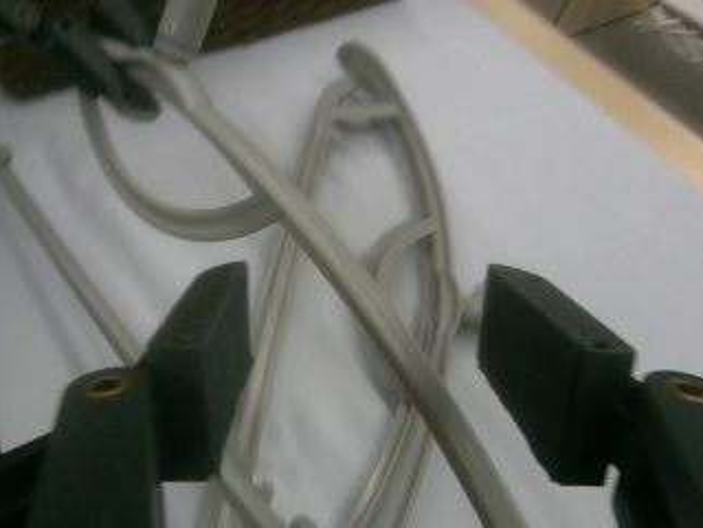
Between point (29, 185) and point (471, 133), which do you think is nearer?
point (29, 185)

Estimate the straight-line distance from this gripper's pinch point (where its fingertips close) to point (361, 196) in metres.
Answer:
0.229

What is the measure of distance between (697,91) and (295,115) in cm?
189.1

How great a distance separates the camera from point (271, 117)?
0.363 m

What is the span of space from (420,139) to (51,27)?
23.9 cm

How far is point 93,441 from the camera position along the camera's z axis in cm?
5.4

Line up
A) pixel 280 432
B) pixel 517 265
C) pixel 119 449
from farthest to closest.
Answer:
pixel 517 265 → pixel 280 432 → pixel 119 449

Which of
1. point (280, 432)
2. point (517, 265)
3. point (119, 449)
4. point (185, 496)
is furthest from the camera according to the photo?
point (517, 265)

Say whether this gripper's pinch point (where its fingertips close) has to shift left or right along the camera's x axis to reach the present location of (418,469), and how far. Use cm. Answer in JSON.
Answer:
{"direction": "right", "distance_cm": 3.1}

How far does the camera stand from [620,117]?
1.491 feet

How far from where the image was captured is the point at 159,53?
16.5cm

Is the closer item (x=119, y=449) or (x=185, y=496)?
(x=119, y=449)

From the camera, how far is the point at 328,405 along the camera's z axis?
9.98 inches

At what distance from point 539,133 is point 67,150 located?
361 mm

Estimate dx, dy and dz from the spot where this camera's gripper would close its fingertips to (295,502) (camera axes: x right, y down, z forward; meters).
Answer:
(-0.029, 0.107, 0.113)

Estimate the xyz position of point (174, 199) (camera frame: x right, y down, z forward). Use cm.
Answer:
(-11.7, -4.3, 30.8)

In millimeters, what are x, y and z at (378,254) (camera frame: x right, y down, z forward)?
(17, -6, 300)

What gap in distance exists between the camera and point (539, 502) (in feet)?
0.804

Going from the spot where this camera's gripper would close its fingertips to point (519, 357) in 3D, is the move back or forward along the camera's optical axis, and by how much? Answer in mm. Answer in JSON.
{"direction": "back", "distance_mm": 23}

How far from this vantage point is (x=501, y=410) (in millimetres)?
268

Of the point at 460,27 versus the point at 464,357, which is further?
the point at 460,27

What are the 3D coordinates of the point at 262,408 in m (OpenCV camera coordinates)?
(-0.046, 0.075, 0.245)

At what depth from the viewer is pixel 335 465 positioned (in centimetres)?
23.8

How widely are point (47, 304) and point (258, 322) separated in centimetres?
11.8

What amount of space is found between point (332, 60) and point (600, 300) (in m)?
0.283

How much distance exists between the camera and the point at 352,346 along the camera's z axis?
0.274 meters

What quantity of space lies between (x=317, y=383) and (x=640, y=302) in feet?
0.727
